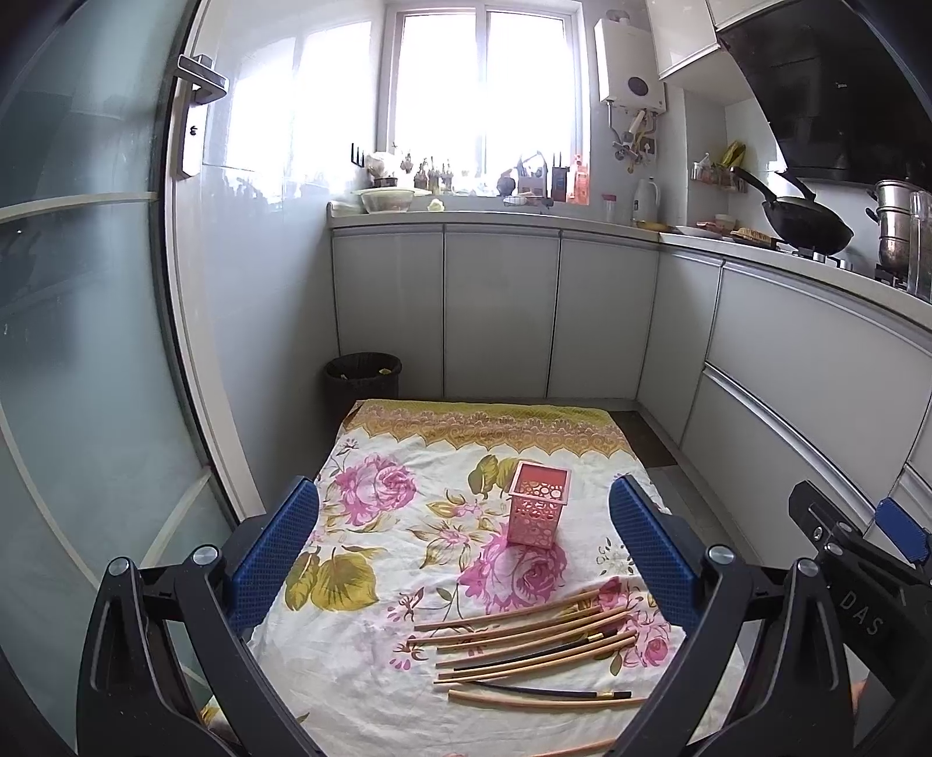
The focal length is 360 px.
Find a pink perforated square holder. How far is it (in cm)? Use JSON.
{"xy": [535, 503], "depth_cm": 45.0}
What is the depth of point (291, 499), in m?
0.093
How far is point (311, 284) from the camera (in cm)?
103.1
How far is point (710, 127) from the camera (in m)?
1.106
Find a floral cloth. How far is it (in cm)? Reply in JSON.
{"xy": [373, 483], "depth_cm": 59.9}
